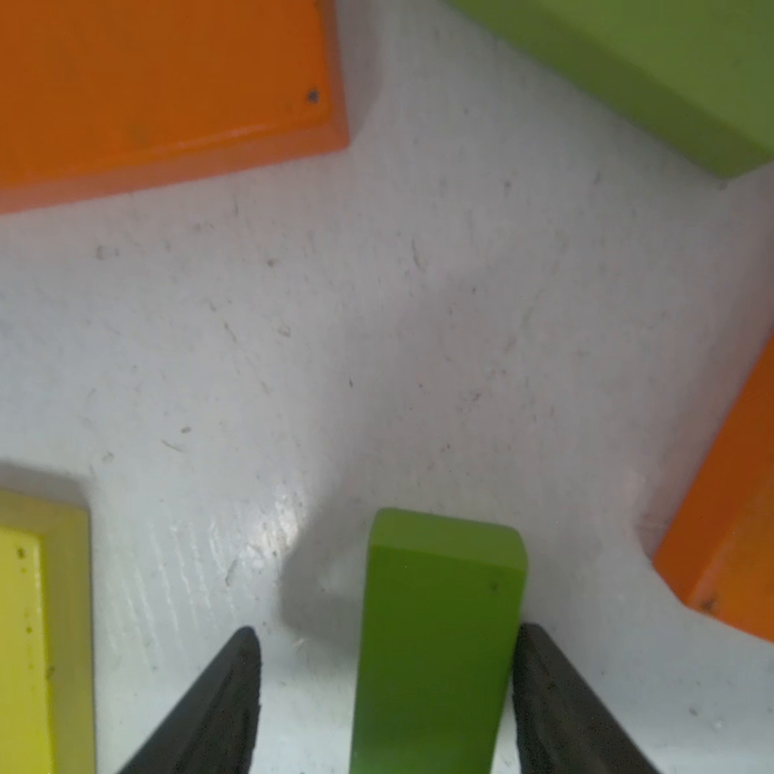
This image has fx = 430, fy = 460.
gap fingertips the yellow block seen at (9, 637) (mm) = 84
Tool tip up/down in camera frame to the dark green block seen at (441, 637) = up
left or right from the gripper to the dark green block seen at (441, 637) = right
